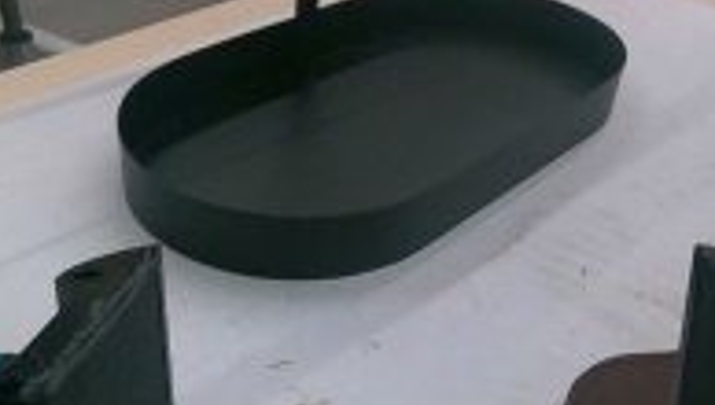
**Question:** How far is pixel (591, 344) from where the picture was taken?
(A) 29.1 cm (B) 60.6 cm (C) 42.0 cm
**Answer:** (A)

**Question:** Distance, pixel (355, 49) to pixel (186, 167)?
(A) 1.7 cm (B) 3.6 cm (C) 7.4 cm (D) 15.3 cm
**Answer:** (D)

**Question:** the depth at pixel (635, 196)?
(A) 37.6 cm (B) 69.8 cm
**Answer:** (A)

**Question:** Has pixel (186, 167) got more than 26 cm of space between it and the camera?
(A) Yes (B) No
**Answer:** (A)

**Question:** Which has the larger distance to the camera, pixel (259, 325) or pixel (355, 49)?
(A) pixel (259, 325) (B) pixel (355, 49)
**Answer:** (B)

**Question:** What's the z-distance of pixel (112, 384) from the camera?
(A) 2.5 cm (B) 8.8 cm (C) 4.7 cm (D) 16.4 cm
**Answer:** (B)

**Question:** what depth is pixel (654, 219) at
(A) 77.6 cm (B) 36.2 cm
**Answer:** (B)

